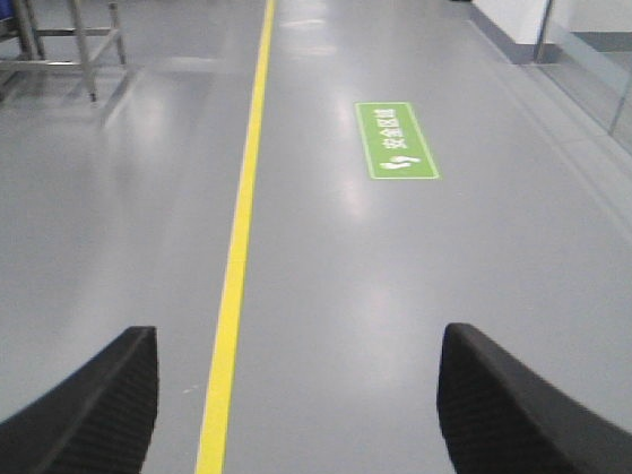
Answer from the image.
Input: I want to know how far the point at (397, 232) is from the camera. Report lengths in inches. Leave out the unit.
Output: 75.6
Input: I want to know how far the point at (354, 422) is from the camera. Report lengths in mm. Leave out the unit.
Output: 1314
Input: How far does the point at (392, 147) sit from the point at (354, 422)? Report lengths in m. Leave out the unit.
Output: 1.398
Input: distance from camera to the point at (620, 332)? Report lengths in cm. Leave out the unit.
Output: 158.1
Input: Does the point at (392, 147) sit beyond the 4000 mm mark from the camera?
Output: No.
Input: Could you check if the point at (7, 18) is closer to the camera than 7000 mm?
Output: Yes.
